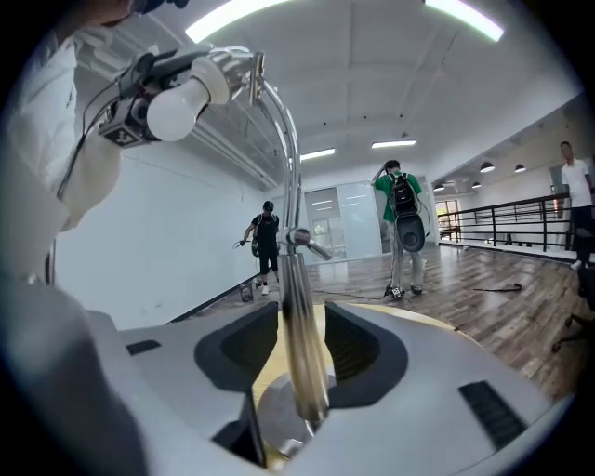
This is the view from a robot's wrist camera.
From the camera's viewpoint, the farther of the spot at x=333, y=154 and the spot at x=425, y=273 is the spot at x=333, y=154.
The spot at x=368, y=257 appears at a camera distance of 4.0 m.
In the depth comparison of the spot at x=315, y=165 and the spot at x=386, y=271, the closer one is the spot at x=386, y=271.
